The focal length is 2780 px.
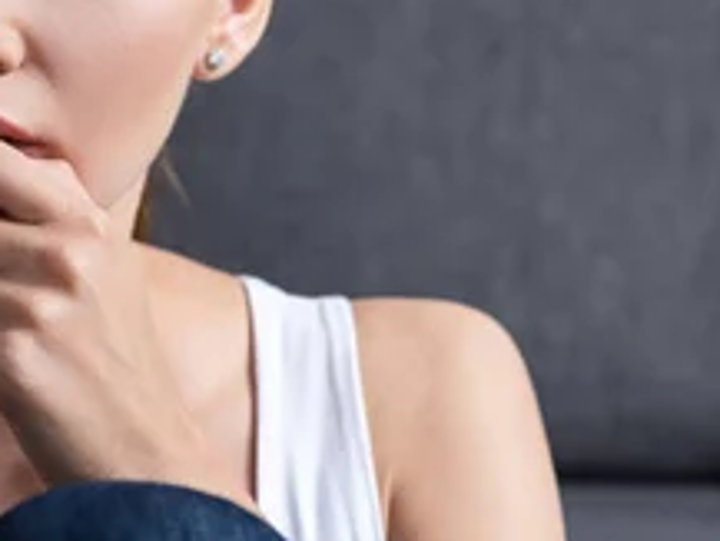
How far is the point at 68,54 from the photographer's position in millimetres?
1143

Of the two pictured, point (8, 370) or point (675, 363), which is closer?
point (8, 370)

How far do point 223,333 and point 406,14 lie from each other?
554mm

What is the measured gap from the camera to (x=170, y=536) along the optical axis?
977 millimetres

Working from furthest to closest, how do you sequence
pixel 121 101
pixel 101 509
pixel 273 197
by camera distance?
1. pixel 273 197
2. pixel 121 101
3. pixel 101 509

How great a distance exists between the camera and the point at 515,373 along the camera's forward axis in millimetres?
1390

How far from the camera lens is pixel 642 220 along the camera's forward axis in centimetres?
188

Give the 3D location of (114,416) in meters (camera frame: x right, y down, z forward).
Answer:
(-0.10, 0.06, 1.09)

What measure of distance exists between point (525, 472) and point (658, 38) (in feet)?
2.11

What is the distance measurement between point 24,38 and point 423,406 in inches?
13.0

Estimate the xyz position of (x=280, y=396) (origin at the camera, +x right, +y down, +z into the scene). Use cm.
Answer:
(-4, 6, 137)

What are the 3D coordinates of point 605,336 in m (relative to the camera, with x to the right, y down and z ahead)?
(0.16, 0.04, 1.87)

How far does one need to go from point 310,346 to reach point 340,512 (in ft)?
0.32

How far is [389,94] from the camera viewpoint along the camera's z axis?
1.88 m

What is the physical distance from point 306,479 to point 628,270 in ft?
1.87

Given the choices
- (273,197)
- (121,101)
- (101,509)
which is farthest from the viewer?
(273,197)

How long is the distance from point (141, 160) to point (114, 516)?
0.26m

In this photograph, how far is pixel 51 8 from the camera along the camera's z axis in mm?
1135

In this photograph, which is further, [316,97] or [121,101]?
[316,97]

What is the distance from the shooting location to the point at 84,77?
1.15m

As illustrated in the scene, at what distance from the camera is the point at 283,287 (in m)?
1.84

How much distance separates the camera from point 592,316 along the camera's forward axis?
1865 mm
